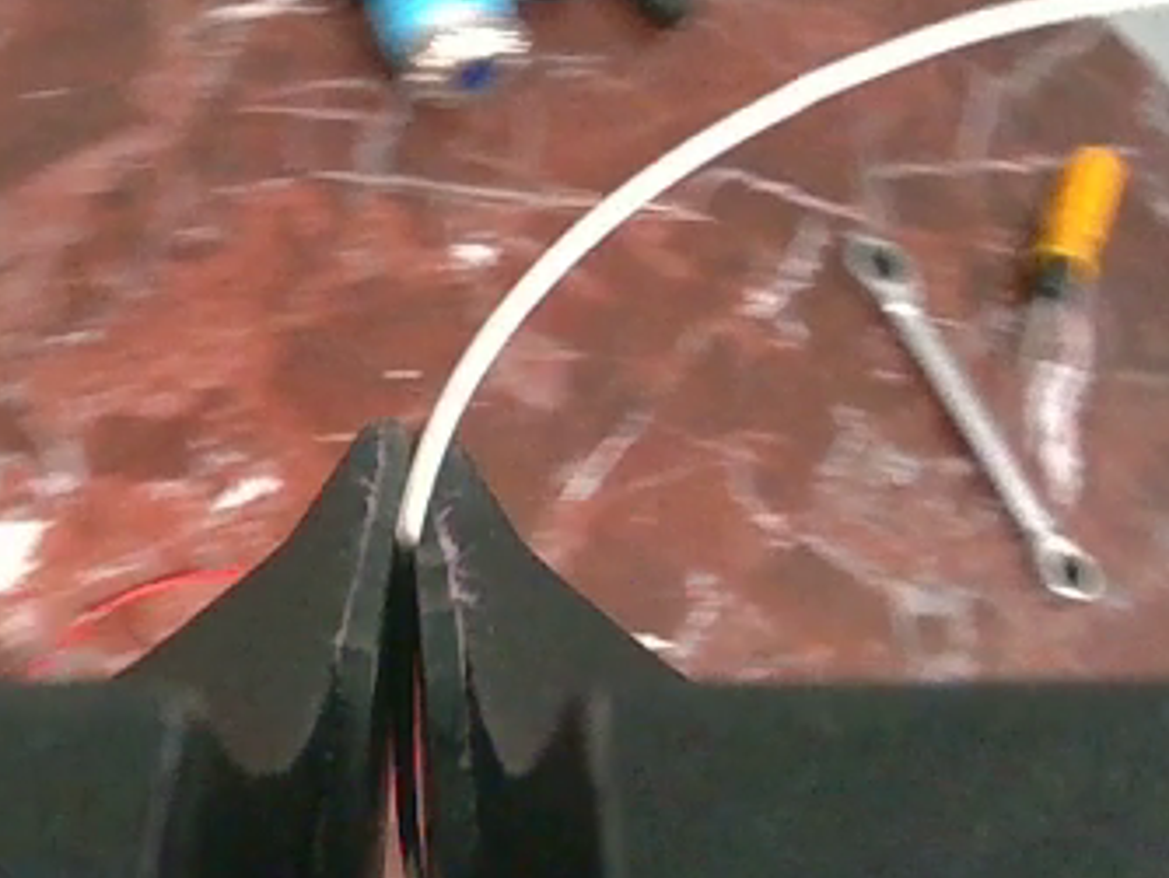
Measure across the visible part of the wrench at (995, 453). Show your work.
True size ~ 14.2 cm
Edges: (860, 235), (1086, 601)
Size in the image = sqrt((1086 - 860)**2 + (601 - 235)**2) = 430 px
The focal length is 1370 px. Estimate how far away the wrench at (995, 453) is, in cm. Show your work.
Depth = focal length * true size / size in the image = 1370 * 14.2 / 430 = 45.2 cm
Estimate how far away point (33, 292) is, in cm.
38.0
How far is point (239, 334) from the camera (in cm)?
39.4
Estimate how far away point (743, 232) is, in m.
0.48
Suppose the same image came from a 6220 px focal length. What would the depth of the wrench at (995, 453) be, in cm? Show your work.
Depth = focal length * true size / size in the image = 6220 * 14.2 / 430 = 205.4 cm
